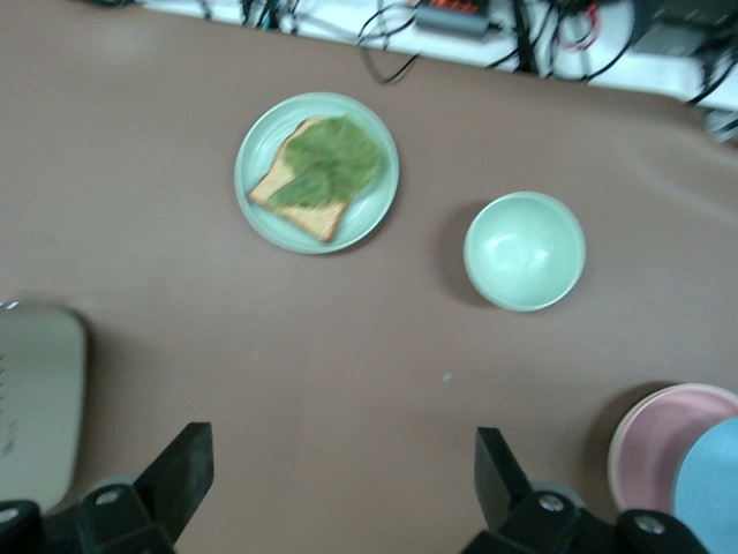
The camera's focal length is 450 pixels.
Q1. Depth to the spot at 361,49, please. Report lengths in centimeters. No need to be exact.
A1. Approximately 58 cm.

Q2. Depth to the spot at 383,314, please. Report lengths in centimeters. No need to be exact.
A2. Approximately 56 cm.

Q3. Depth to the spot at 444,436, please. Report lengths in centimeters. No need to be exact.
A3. Approximately 55 cm.

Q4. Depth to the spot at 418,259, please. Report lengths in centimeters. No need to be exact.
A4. Approximately 57 cm.

